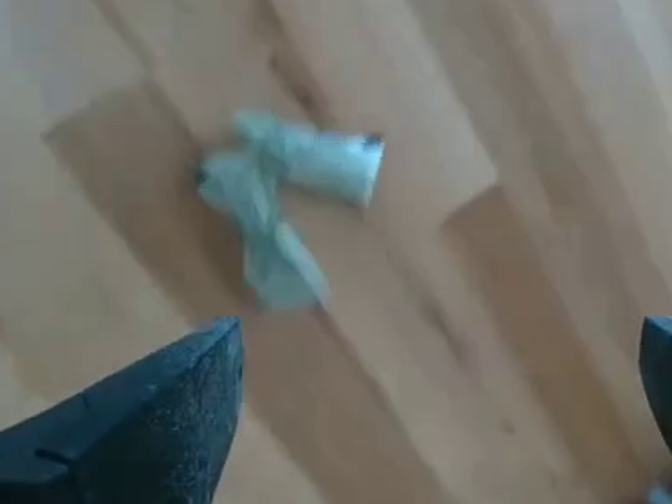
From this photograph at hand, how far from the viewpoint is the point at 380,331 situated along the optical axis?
23.5cm

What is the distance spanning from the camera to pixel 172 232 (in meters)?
0.211

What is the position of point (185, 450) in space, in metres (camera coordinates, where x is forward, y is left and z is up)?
(0.085, 0.021, -0.028)

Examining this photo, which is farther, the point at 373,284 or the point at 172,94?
the point at 373,284

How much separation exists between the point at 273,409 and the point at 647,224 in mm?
184

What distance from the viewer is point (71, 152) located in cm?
20.0

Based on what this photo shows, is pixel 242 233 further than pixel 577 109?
No

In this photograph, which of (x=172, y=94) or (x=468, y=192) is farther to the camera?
(x=468, y=192)

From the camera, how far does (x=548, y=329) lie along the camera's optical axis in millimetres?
253

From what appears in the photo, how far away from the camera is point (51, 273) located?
8.06 inches

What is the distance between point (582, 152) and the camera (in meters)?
0.243

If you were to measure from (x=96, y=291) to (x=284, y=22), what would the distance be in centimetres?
11.3

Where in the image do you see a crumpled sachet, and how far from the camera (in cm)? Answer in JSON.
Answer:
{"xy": [331, 163], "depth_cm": 21.5}

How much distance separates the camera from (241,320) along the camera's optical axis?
22.1cm

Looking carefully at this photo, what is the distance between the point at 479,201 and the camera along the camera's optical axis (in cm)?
23.6

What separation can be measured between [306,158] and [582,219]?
126 mm

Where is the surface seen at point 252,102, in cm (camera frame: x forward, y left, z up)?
(21.0, 2.9, 5.3)

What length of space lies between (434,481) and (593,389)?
8.5cm
